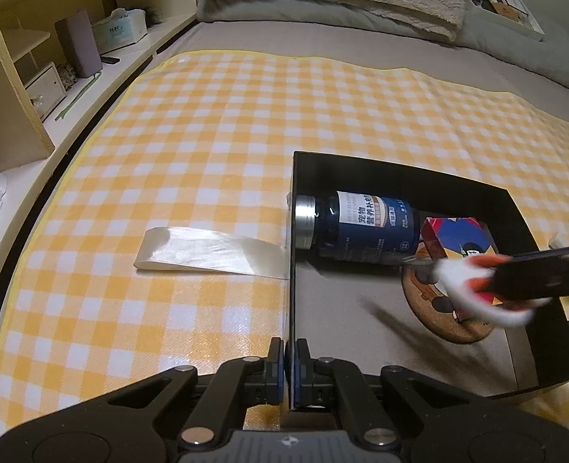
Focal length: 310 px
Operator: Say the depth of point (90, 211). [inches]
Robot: Around 10.4 in.
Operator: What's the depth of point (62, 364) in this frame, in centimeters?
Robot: Around 17.1 cm.
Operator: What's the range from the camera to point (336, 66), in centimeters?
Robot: Around 50.7 cm.
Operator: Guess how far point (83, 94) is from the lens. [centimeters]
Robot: Around 40.3 cm.
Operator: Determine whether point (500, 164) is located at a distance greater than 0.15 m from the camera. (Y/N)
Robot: Y.
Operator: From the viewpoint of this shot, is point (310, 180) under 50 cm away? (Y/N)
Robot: Y.
